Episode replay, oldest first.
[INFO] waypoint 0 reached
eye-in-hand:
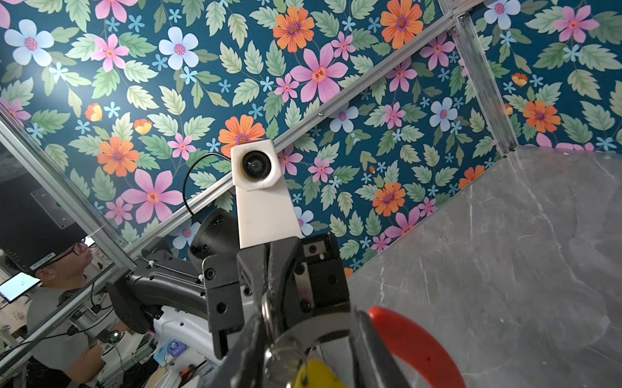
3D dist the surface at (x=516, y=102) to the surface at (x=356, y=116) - 16.4 in
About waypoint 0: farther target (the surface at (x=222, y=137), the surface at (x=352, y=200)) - the surface at (x=352, y=200)
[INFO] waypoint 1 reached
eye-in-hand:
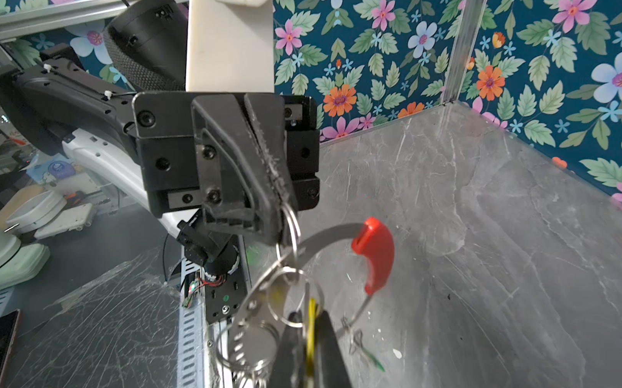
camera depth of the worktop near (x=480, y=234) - 19.7 in
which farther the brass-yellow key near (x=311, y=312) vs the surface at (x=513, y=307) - the surface at (x=513, y=307)
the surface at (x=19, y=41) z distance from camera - 17.1 in
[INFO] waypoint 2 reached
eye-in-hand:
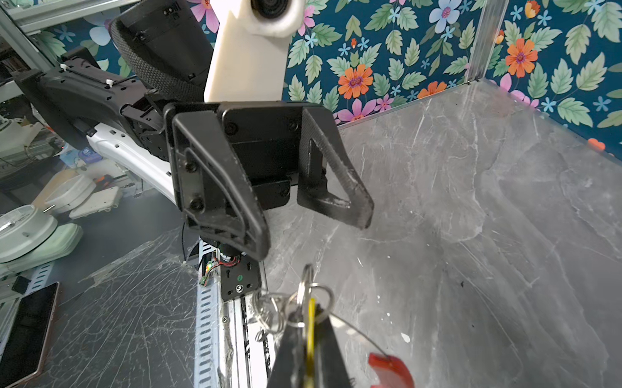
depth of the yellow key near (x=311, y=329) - 3.1 in
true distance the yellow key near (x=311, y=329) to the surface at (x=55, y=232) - 29.6 in
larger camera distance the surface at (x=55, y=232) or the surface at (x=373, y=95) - the surface at (x=373, y=95)
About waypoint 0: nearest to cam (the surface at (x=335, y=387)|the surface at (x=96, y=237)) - the surface at (x=335, y=387)
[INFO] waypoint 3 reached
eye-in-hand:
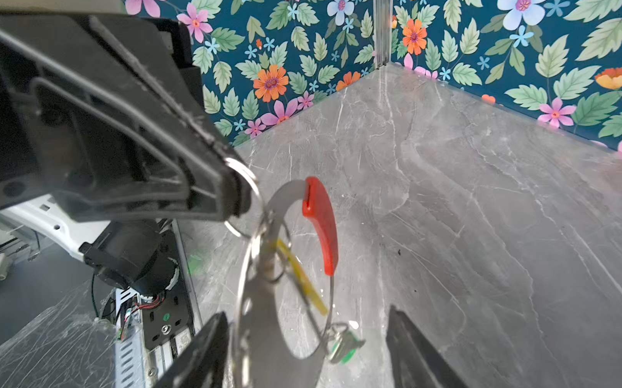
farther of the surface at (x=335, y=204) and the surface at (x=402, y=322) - the surface at (x=335, y=204)
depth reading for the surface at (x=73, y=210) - 3.6 in
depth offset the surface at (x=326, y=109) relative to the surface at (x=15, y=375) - 11.1 in
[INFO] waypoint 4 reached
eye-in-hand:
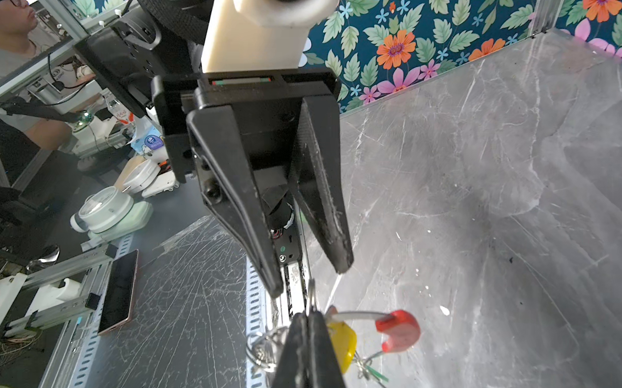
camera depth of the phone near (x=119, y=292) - 22.9 in
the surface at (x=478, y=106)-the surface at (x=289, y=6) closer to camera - the surface at (x=289, y=6)
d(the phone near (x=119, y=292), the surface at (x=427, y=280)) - 24.8 in
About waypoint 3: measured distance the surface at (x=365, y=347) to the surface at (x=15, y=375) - 20.5 in
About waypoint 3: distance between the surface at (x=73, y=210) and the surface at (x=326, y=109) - 25.3 in
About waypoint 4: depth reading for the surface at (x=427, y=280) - 16.4 in
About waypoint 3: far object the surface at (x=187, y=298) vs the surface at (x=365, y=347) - the surface at (x=187, y=298)
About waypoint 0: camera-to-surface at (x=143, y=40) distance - 22.0 in
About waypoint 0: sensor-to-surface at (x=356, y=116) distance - 27.3 in
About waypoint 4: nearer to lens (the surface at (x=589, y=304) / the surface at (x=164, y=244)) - the surface at (x=589, y=304)
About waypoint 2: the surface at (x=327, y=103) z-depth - 28.9 in
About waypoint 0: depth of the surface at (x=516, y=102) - 26.7 in
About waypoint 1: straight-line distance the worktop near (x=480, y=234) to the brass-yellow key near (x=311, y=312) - 20.7 in
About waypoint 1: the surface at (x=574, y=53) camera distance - 20.4 in
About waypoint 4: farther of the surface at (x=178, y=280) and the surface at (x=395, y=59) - the surface at (x=395, y=59)
